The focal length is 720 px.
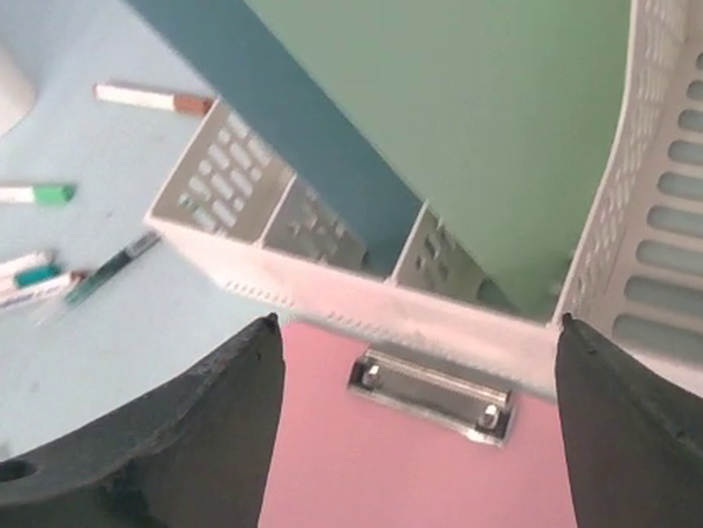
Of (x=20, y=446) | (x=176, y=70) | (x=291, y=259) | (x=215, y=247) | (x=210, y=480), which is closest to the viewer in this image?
(x=210, y=480)

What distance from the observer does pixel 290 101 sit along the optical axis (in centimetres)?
32.5

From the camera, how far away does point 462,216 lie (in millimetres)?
321

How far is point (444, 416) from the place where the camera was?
1.281 feet

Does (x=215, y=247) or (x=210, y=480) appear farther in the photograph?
(x=215, y=247)

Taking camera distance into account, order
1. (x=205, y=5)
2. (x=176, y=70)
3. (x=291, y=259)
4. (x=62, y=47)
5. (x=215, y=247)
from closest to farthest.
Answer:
1. (x=205, y=5)
2. (x=291, y=259)
3. (x=215, y=247)
4. (x=176, y=70)
5. (x=62, y=47)

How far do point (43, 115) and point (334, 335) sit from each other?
0.372m

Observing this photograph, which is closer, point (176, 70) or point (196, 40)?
point (196, 40)

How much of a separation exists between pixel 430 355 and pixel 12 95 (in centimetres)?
45.3

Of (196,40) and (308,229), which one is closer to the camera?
(196,40)

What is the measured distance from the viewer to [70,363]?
508mm

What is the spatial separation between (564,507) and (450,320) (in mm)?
113

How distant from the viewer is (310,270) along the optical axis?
36.3 cm

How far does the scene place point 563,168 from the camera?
1.183ft

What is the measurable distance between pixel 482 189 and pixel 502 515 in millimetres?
167

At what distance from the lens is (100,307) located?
52.2cm

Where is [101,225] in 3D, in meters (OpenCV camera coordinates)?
(-0.186, -0.029, 0.559)

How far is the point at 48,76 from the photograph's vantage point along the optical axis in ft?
2.204

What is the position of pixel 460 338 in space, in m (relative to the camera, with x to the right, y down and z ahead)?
(0.055, 0.037, 0.355)

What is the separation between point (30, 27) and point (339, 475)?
56.1 centimetres

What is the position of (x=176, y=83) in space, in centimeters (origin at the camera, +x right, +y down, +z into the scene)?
(-14.3, -15.0, 60.5)

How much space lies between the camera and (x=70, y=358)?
0.511 m

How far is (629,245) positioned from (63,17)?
580mm
